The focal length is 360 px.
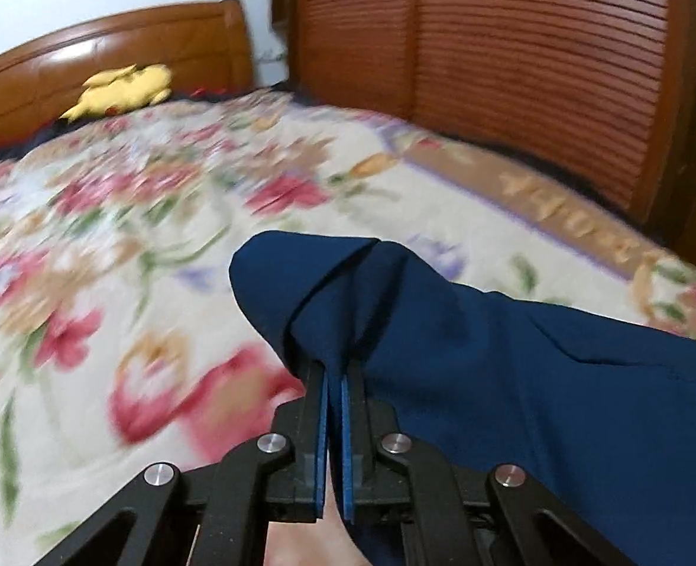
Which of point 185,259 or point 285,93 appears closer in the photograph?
point 185,259

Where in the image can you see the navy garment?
(523, 359)

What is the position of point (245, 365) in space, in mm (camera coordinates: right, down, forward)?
(-78, 64, 268)

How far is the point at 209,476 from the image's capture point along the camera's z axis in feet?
0.229

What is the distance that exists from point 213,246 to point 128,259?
108mm

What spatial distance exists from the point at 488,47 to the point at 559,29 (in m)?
0.176

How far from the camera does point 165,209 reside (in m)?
0.475

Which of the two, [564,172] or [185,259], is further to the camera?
[564,172]

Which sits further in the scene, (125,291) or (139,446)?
(125,291)

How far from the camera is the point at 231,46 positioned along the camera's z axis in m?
1.288

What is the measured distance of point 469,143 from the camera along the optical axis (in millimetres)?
608

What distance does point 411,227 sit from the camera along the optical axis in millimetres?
433

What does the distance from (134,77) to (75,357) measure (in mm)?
1210

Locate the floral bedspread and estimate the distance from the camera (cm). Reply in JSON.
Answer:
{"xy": [109, 252], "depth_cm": 38.4}

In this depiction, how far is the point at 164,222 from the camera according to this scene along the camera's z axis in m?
0.442

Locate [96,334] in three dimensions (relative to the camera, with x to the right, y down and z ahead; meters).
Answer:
(-0.234, 0.048, 0.279)

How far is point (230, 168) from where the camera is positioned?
593mm

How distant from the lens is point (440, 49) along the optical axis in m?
0.711

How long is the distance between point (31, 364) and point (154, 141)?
720 mm
